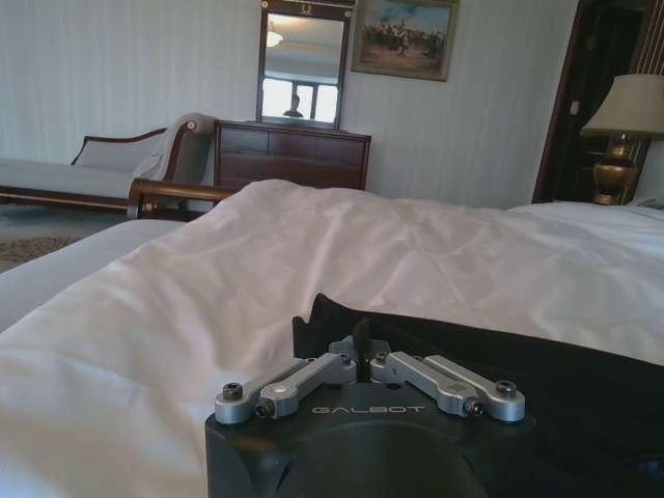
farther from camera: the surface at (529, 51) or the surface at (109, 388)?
The surface at (529, 51).
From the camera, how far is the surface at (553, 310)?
0.56 metres.
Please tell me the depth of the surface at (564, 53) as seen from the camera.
3.38 metres.
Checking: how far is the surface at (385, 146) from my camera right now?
3.56 metres.
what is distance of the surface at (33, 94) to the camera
3.36 metres.
